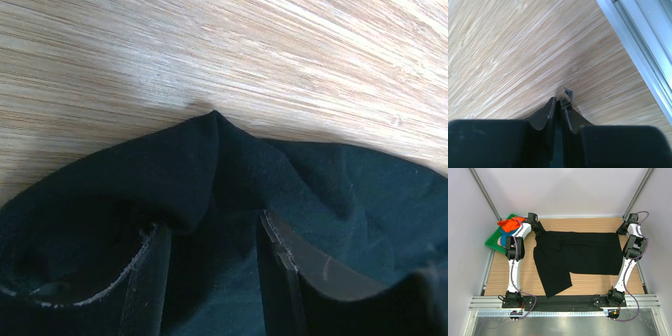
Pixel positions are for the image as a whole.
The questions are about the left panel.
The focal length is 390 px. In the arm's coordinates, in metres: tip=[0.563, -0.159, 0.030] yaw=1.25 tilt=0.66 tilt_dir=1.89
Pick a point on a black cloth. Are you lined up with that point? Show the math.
Black cloth: at (213, 165)
Spot straight below the gripper: (205, 205)
Error right in the image ≈ 0.004 m
Error up in the image ≈ 0.016 m
Image right, in the arm's axes = (cos(yaw), sin(yaw)) = (cos(1.25), sin(1.25)) = (0.315, 0.949)
Image up, in the arm's axes = (-sin(yaw), cos(yaw)) = (-0.949, 0.315)
Move = error right × image right + error up × image up = 0.004 × (0.315, 0.949) + 0.016 × (-0.949, 0.315) = (-0.014, 0.009) m
New position = tip + move = (0.563, -0.159) + (-0.014, 0.009) = (0.549, -0.150) m
Length of the move = √((-0.014)² + 0.009²) = 0.017 m
Lined up (within 0.02 m)? 0.017 < 0.02, so yes
